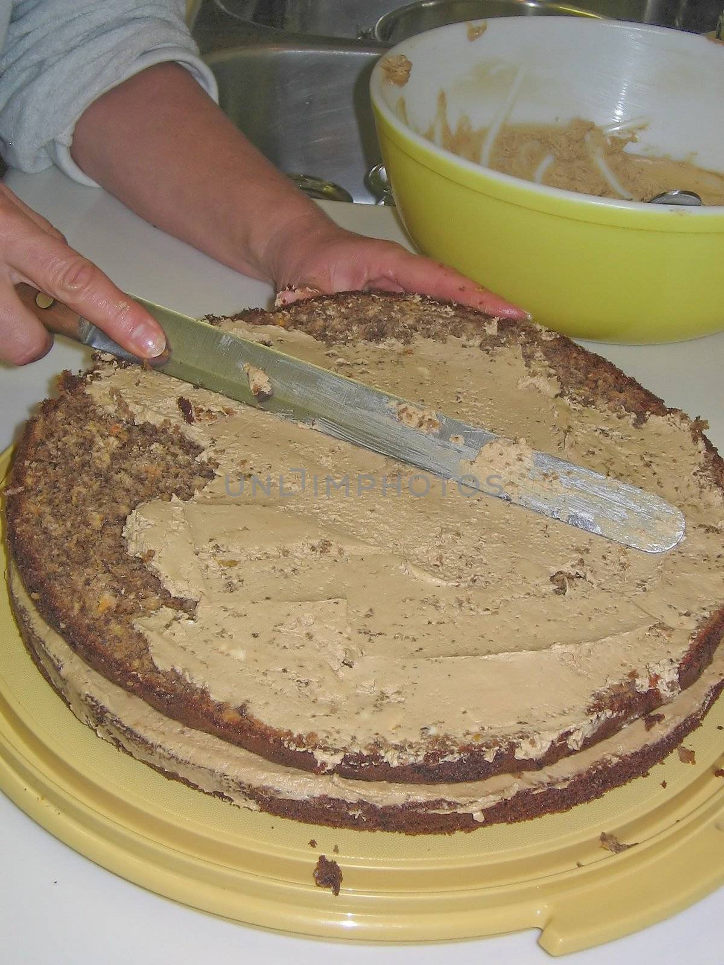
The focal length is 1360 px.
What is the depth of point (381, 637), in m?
0.461
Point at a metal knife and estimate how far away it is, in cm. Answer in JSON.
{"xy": [384, 424], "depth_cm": 50.6}
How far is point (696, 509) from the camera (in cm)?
50.4
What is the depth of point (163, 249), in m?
0.686
